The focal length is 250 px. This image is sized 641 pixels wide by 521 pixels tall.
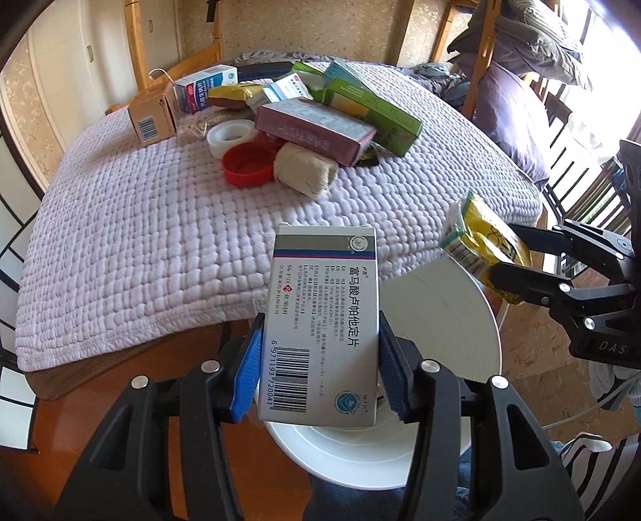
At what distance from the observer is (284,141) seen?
0.189 m

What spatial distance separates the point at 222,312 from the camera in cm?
13.6

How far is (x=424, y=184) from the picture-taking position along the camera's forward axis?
20.9 centimetres

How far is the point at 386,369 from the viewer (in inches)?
3.43

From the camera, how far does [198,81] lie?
212mm

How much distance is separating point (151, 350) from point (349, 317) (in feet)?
0.422

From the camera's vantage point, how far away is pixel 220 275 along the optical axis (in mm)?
143

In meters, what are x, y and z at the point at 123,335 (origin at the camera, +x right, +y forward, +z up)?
(-0.123, 0.116, -0.046)

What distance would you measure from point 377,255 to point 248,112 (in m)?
0.195

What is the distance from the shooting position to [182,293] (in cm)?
13.4

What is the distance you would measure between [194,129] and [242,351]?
0.742 feet

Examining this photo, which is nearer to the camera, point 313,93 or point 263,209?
point 263,209

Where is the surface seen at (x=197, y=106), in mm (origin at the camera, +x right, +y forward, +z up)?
(-153, 240, 197)

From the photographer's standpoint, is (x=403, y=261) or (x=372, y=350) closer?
(x=372, y=350)

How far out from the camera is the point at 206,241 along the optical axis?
155mm

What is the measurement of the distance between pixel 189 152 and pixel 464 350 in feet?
1.295

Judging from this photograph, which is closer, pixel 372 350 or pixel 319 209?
pixel 372 350

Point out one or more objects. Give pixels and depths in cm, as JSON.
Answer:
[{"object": "red lid", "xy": [248, 164], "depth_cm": 18.7}, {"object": "white bin", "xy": [453, 321], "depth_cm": 28.7}]
